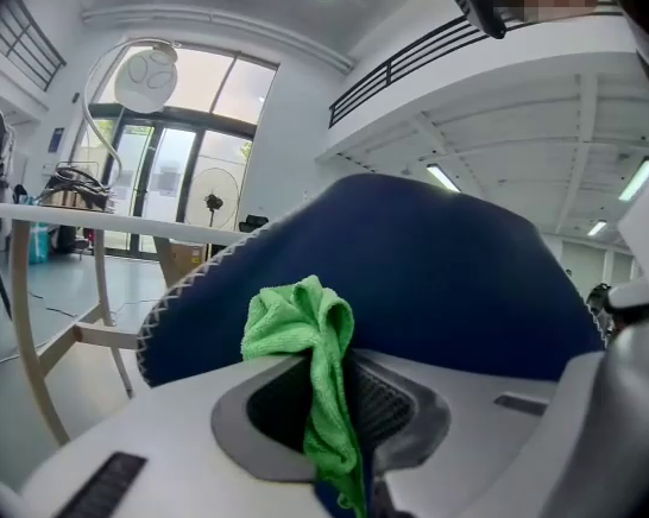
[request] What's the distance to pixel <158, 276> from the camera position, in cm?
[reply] 184.1 cm
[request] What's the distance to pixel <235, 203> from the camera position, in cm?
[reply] 289.0 cm
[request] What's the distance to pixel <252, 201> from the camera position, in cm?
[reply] 284.9 cm
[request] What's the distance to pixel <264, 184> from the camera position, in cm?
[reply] 289.2 cm
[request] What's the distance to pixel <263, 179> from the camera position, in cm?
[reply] 286.4 cm
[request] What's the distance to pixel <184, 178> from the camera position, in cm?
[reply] 239.7 cm
